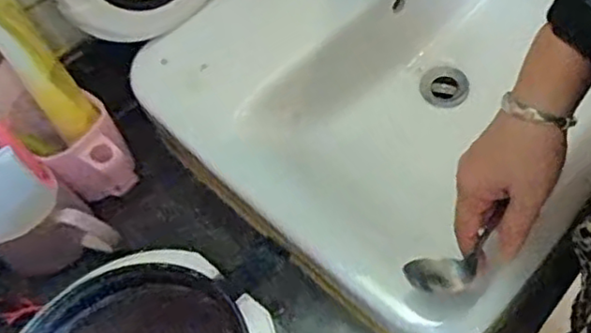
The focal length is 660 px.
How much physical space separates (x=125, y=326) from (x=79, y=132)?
0.820ft

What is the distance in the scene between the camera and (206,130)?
0.638m

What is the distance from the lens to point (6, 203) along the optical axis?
0.616 metres

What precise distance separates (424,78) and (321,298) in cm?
28.6

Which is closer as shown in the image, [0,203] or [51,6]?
[0,203]

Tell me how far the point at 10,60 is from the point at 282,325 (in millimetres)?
325

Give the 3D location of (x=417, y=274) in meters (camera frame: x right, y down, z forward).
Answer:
(0.093, 0.081, 0.500)

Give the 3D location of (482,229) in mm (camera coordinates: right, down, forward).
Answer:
(141, 48, 485)

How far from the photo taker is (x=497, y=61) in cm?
76.6

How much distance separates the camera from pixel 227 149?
2.098 feet

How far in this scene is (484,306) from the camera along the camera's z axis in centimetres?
52.1

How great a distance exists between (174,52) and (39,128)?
13.4cm

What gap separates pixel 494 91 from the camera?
75.4cm

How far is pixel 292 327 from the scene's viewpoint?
0.637m

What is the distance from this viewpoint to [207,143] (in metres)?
0.637

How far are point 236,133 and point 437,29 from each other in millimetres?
284

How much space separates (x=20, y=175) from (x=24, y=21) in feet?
0.444

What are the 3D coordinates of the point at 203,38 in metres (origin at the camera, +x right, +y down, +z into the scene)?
(-0.087, -0.131, 0.703)

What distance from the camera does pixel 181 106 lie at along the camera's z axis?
2.118 feet
